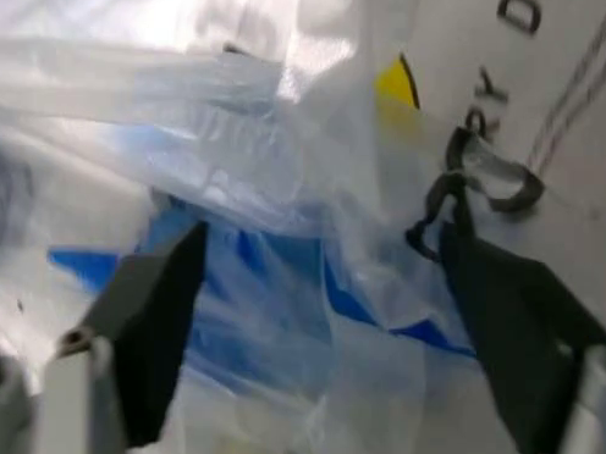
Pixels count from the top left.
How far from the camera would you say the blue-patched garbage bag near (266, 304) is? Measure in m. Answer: 0.189
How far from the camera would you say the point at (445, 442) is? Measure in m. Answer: 0.195
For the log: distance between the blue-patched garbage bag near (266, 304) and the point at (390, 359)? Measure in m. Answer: 0.063
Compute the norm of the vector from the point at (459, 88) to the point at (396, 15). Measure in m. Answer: 0.039
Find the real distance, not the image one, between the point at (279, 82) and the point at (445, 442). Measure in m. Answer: 0.151
